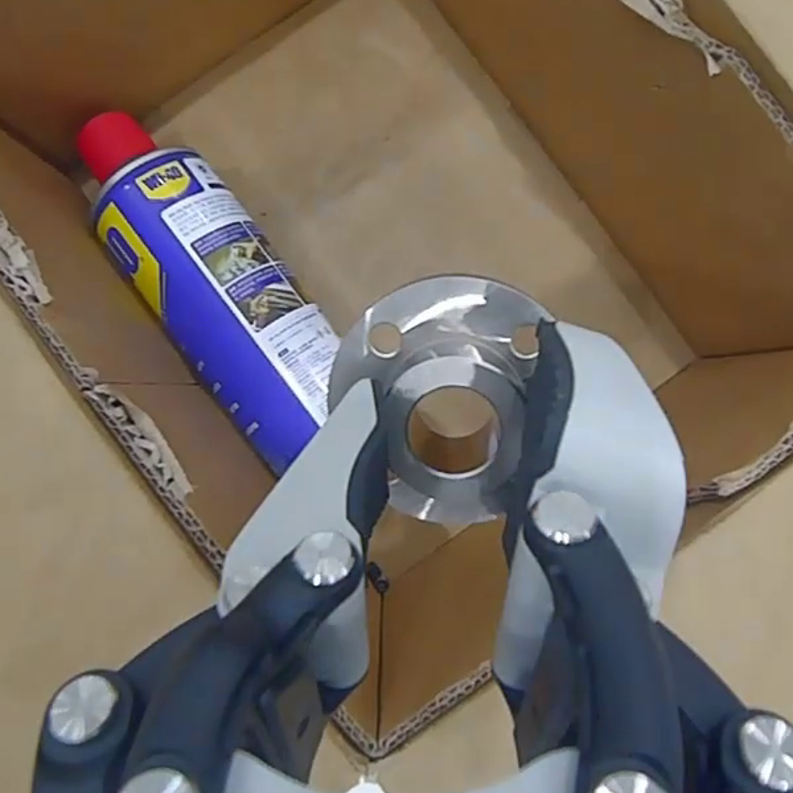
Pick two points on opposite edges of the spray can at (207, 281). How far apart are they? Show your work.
Actual size ≈ 6.1 cm
Endpoints: (159, 317), (266, 238)
Size in pixels = √((266 − 159)² + (317 − 238)²) = 133 px
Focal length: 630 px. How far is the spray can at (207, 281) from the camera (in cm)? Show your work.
Depth = focal length × actual size ÷ size in pixels = 630 × 6.1 ÷ 133 = 28.9 cm
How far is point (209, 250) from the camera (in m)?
0.277
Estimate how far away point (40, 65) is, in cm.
25.9
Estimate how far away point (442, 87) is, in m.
0.347
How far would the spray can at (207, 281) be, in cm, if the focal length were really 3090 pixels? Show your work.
Depth = focal length × actual size ÷ size in pixels = 3090 × 6.1 ÷ 133 = 141.7 cm
